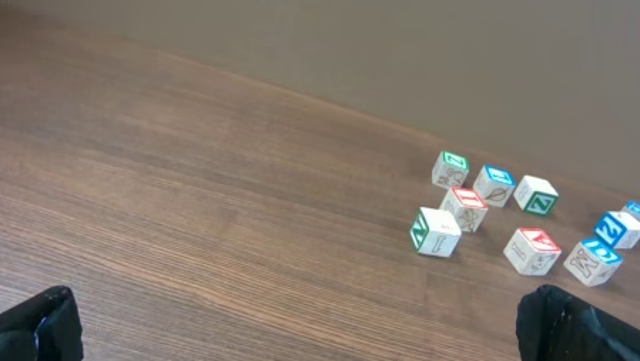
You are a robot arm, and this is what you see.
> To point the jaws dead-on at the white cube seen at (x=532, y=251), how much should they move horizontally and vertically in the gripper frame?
You'd move 0.197 m right and 0.190 m down.
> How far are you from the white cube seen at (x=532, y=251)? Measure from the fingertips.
That's about 0.373 m.
